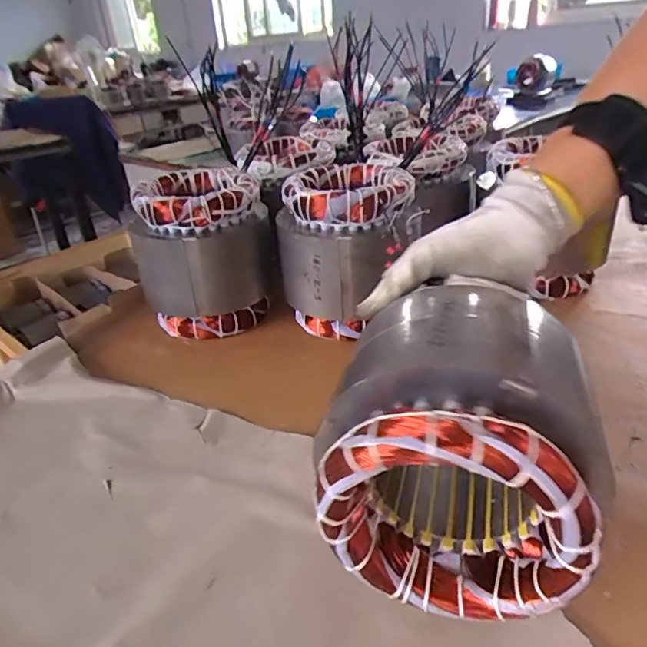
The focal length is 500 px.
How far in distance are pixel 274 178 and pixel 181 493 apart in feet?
1.348

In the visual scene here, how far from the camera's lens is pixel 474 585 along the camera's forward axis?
10.52 inches

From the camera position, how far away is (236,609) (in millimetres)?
292

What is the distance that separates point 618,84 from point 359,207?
0.712 feet

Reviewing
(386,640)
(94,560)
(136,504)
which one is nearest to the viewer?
(386,640)

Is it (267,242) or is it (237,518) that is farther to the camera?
(267,242)

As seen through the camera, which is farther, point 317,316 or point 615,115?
point 317,316

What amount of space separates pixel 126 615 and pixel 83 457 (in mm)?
159

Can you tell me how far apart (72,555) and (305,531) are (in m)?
0.156

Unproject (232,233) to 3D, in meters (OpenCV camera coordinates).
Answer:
(-0.098, -0.097, 0.542)

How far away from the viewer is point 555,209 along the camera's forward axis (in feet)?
1.072

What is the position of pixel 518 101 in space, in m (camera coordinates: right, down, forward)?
(0.917, -1.048, 2.374)

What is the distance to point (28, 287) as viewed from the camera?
67.29 inches

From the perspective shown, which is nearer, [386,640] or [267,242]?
[386,640]

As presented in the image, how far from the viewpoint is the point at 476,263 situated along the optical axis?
328mm

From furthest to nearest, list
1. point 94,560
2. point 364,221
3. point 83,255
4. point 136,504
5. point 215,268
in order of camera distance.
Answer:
point 83,255 > point 215,268 > point 364,221 > point 136,504 > point 94,560

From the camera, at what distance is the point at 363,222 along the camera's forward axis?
1.579ft

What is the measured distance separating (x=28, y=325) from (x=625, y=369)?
168.7 cm

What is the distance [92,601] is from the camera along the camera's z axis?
0.305 meters

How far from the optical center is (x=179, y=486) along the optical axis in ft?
1.259

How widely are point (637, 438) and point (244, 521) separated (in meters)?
0.300

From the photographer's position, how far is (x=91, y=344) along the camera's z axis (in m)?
0.571

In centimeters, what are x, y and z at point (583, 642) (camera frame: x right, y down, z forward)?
(13.5, 16.6, 26.2)
